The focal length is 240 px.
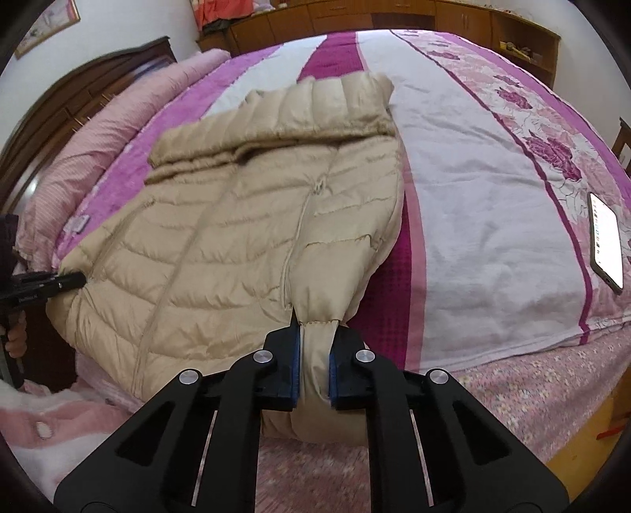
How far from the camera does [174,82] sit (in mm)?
857

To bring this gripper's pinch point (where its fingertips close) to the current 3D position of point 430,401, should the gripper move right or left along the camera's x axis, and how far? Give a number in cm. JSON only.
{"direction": "right", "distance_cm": 3.6}

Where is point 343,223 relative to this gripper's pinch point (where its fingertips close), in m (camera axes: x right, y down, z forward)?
(0.019, -0.055, 0.023)

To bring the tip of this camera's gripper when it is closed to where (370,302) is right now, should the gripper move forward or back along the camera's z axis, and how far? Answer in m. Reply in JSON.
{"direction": "forward", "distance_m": 0.062}

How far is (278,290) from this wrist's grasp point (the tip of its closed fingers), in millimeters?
37

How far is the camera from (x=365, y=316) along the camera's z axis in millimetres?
188

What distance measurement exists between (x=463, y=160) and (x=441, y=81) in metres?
0.30

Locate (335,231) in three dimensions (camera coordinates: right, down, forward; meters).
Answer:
(0.015, -0.013, 0.148)

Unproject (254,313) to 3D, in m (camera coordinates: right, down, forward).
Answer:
(-0.038, 0.040, 0.151)

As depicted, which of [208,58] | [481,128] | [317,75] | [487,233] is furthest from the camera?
[208,58]

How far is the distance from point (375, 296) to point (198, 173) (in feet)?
0.94

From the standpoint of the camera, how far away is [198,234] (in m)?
0.23

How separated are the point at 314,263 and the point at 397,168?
0.388 ft

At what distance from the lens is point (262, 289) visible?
0.534 feet

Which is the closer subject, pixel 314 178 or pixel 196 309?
pixel 196 309

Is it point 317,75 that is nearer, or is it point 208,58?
point 317,75

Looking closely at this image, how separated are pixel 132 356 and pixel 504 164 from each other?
463 mm

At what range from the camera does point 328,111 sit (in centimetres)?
25.3

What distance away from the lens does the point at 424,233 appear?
0.675 feet

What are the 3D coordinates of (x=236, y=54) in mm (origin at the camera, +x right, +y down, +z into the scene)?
(-735, -1924, 1651)

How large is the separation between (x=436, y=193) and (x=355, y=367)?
8.62 inches

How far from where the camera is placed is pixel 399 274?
0.19m

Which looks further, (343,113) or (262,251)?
(343,113)

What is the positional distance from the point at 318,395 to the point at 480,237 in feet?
0.66

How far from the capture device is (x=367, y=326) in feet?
0.61

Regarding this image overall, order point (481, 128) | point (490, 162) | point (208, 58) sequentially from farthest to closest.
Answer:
point (208, 58)
point (481, 128)
point (490, 162)

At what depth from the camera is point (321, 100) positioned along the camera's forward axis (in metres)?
0.27
